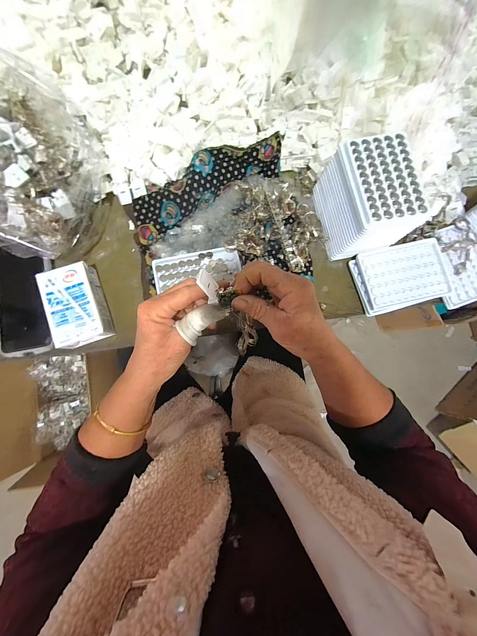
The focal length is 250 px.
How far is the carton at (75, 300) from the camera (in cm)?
35.3
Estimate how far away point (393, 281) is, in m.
0.386
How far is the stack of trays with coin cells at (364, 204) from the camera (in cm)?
36.3
